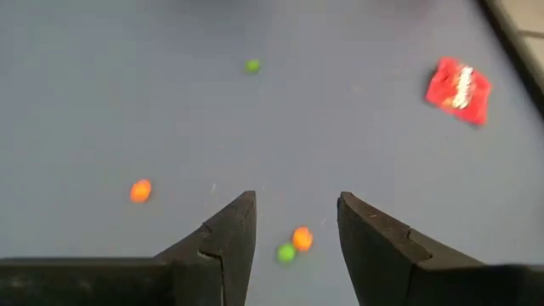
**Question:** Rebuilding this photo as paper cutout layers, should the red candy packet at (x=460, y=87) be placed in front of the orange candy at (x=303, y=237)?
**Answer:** no

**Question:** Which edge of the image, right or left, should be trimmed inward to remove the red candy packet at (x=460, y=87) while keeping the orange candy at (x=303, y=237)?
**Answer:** right

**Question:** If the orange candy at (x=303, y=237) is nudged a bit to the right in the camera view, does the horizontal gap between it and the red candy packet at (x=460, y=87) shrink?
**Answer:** yes

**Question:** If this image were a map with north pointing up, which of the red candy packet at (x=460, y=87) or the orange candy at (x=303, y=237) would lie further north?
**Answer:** the red candy packet

